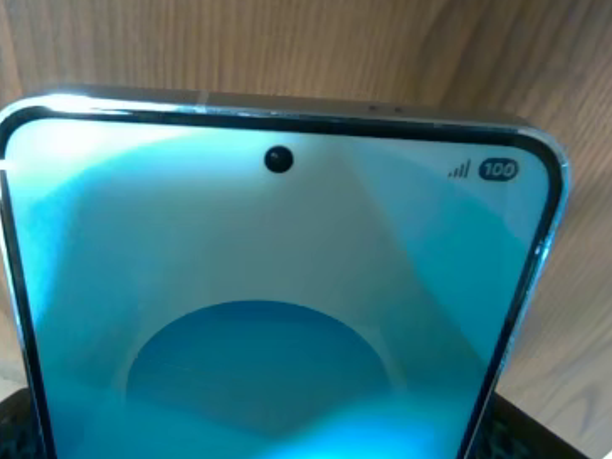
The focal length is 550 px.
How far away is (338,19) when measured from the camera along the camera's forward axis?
0.21 metres

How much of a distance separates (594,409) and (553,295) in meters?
0.22

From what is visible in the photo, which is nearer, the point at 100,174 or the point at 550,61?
the point at 100,174

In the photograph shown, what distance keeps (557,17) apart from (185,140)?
0.22 m

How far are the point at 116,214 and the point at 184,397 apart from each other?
0.03 meters

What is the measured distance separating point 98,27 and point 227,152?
156 millimetres

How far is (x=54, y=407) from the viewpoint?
8.2 cm

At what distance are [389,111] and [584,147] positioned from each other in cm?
25.7

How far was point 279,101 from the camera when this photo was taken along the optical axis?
6.8cm

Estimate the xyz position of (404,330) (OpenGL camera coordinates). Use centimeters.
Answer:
(1.4, -1.4, -7.9)

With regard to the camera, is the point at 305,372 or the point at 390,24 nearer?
the point at 305,372

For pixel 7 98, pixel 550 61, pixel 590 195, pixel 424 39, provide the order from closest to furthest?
pixel 7 98 → pixel 424 39 → pixel 550 61 → pixel 590 195

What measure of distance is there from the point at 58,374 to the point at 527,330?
15.03 inches

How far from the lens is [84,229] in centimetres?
6.9

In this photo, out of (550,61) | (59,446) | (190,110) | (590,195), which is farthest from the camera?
(590,195)

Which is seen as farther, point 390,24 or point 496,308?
point 390,24

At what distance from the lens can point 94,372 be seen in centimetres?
7.9

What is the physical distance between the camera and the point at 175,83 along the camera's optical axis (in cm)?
21.4

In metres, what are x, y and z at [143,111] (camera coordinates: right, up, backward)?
(-0.019, 0.014, -0.063)

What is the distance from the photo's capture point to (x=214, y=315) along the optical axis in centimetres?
7.7

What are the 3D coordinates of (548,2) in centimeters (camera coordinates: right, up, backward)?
(9.6, 9.1, -22.8)

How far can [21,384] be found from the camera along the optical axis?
0.33 meters

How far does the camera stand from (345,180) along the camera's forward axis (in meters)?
0.07
